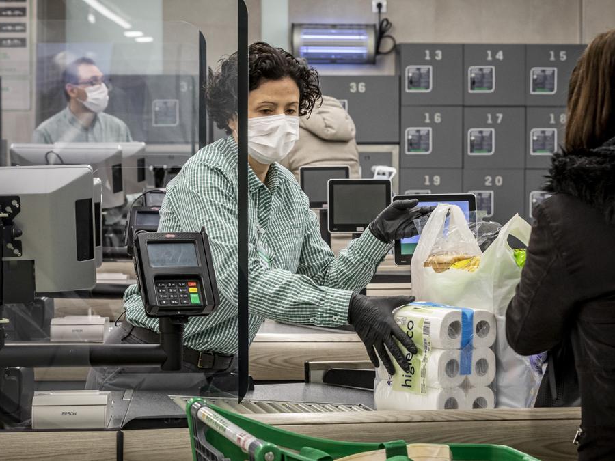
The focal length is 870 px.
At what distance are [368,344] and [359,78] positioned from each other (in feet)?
19.7

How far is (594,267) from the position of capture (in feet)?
4.73

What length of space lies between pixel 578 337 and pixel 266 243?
853mm

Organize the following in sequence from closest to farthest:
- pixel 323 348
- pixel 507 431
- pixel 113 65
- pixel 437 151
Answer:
pixel 507 431 < pixel 323 348 < pixel 113 65 < pixel 437 151

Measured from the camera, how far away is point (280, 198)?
2.21 m

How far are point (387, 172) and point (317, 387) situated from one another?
2389 millimetres

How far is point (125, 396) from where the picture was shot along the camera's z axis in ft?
6.14

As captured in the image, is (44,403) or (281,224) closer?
(44,403)

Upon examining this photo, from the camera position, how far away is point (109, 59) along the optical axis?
596 cm

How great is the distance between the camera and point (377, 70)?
8283 mm

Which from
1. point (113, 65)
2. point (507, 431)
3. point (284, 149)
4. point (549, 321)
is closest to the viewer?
point (549, 321)

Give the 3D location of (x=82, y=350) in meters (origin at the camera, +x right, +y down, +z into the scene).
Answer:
(-0.48, 0.26, 1.88)

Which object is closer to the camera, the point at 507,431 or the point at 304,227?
the point at 507,431

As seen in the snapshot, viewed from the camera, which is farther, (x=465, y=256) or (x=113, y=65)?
(x=113, y=65)

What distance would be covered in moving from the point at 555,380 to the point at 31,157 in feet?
9.19

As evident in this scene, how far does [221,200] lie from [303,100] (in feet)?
1.68

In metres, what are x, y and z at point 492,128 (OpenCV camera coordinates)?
(1.65, -0.91, 7.73)

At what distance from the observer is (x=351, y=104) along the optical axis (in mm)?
7657

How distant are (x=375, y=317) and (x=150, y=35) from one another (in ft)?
17.9

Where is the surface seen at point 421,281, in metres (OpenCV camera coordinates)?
(0.27, 0.12, 2.03)

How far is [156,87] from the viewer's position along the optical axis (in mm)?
5736

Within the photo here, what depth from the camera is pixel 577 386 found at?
181 centimetres

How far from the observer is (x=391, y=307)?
6.30 ft
